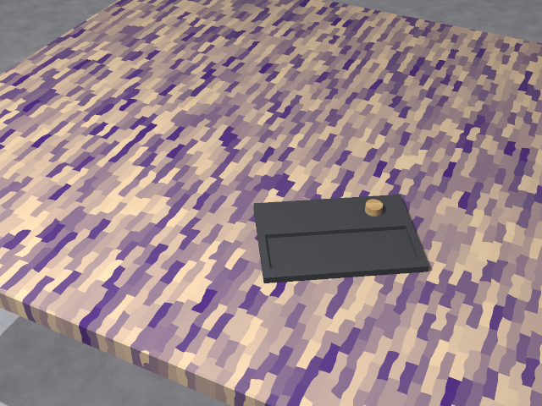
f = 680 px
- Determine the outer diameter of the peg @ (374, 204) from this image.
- around 2 centimeters
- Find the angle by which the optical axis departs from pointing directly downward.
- around 50°
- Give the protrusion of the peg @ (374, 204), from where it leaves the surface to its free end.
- around 1 centimeter
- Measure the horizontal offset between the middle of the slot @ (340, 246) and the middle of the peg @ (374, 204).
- around 7 centimeters
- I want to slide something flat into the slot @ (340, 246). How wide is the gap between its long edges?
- around 5 centimeters
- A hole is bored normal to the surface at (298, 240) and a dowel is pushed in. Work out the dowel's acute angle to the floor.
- around 89°
